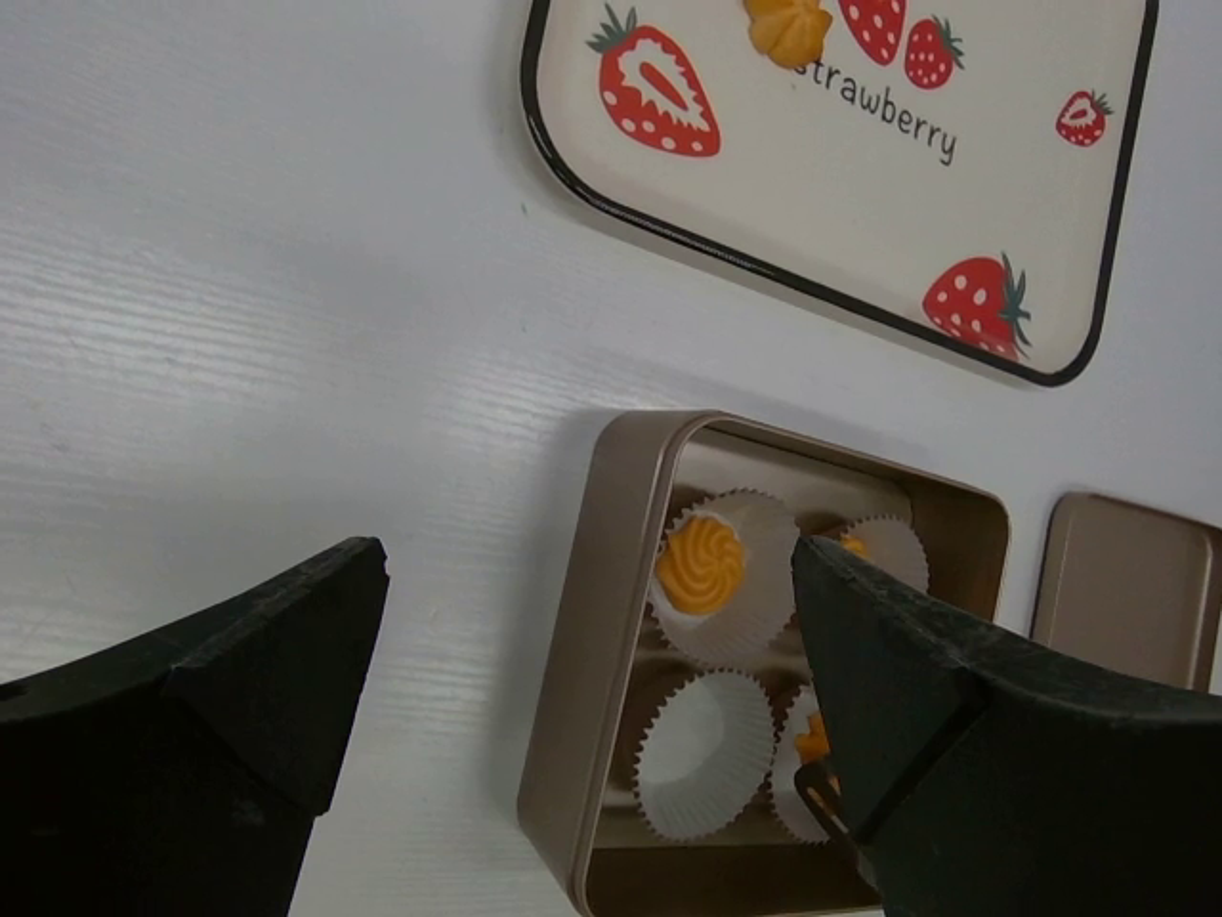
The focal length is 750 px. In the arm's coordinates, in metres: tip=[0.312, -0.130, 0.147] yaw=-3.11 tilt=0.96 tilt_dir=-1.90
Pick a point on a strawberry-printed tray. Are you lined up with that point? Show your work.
Strawberry-printed tray: at (927, 176)
Spot straight below the gripper: (430, 509)
Gap right in the image ~ 0.244 m
Gap up in the image ~ 0.157 m
Image right, in the arm's axes = (cos(yaw), sin(yaw)) = (cos(-3.11), sin(-3.11)) = (-1.000, -0.032)
Image up, in the arm's axes = (-sin(yaw), cos(yaw)) = (0.032, -1.000)
Move = gap right * image right + gap up * image up = 0.244 * (-1.000, -0.032) + 0.157 * (0.032, -1.000) = (-0.239, -0.165) m
Target = tip + move = (0.312, -0.130) + (-0.239, -0.165) = (0.073, -0.295) m
Distance to move = sqrt((-0.239)**2 + (-0.165)**2) = 0.290 m
Lined up (within 0.02 m)? 0.290 >= 0.02, so no
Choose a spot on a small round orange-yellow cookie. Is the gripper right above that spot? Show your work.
Small round orange-yellow cookie: at (791, 29)
Spot straight below the gripper: (430, 509)
Gap right in the image ~ 0.155 m
Gap up in the image ~ 0.205 m
Image right, in the arm's axes = (cos(yaw), sin(yaw)) = (cos(-3.11), sin(-3.11)) = (-1.000, -0.032)
Image up, in the arm's axes = (-sin(yaw), cos(yaw)) = (0.032, -1.000)
Move = gap right * image right + gap up * image up = 0.155 * (-1.000, -0.032) + 0.205 * (0.032, -1.000) = (-0.148, -0.210) m
Target = tip + move = (0.312, -0.130) + (-0.148, -0.210) = (0.164, -0.340) m
Distance to move = sqrt((-0.148)**2 + (-0.210)**2) = 0.257 m
Lined up (within 0.02 m)? 0.257 >= 0.02, so no
